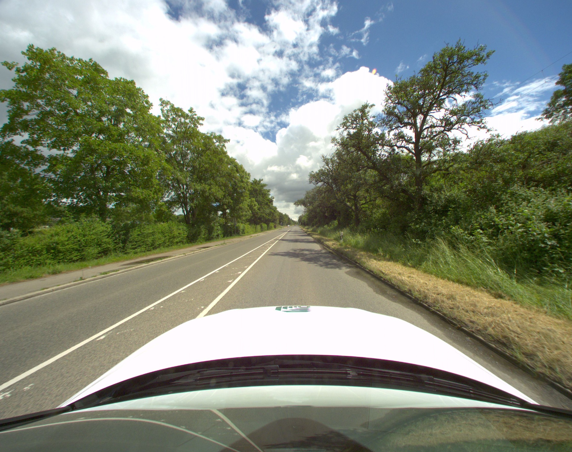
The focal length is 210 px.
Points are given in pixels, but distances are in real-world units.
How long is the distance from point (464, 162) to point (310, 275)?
7.54 meters

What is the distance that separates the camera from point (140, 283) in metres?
6.34

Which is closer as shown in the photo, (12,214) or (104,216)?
(104,216)

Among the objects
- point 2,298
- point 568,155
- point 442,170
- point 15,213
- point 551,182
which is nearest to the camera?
point 2,298

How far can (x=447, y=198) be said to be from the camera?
34.0 ft

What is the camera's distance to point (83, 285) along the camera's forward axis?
650cm

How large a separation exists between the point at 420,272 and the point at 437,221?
5176 millimetres

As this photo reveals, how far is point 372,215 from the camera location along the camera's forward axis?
60.8ft

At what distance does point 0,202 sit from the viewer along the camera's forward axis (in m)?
34.1

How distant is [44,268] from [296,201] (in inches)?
1932

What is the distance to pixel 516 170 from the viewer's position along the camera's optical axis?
336 inches

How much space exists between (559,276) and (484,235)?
265 centimetres

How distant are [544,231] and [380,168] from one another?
20.0 feet

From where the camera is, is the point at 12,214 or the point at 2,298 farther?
the point at 12,214

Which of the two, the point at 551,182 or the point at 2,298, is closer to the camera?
the point at 2,298

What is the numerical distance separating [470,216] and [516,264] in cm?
285

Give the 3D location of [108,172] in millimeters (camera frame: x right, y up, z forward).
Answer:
(-12155, 3462, 14310)

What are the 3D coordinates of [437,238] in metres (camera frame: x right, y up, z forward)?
(5.02, -0.46, 7.28)

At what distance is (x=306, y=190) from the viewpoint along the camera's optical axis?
55395 millimetres

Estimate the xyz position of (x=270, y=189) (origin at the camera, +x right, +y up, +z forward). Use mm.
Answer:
(-4859, 8439, 52524)

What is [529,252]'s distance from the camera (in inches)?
216

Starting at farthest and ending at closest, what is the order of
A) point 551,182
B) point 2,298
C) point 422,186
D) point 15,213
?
point 15,213 > point 422,186 > point 551,182 > point 2,298

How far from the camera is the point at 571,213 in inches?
201
